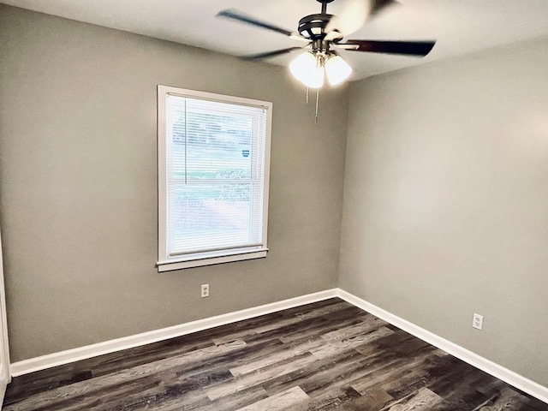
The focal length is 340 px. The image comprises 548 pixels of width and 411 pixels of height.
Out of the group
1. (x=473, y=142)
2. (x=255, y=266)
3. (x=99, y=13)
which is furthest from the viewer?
(x=255, y=266)

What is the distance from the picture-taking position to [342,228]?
387 centimetres

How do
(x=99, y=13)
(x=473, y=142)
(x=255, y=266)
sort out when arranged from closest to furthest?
(x=99, y=13), (x=473, y=142), (x=255, y=266)

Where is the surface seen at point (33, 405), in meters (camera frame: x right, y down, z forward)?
(-1.48, 1.23, 2.06)

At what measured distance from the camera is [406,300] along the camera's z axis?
127 inches

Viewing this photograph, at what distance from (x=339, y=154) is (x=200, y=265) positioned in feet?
6.30

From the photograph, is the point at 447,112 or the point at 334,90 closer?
the point at 447,112

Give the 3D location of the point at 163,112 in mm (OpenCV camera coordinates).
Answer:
(-867, -732, 2641)

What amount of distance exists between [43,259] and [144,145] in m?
1.07

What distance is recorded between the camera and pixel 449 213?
9.25 feet

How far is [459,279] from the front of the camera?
278cm

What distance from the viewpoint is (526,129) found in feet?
7.66

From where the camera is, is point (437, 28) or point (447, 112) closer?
point (437, 28)

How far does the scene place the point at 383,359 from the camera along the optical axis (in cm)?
270

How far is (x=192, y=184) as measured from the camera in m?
2.86

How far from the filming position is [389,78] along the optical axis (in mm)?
3264

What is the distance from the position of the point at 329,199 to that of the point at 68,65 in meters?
2.64

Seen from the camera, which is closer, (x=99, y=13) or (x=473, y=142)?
(x=99, y=13)

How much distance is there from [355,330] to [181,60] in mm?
2833

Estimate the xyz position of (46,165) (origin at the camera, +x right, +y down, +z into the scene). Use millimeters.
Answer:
(-1550, -271, 2285)

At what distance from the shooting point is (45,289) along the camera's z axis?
2.38 metres

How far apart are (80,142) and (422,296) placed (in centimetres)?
309

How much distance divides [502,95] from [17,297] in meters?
3.72
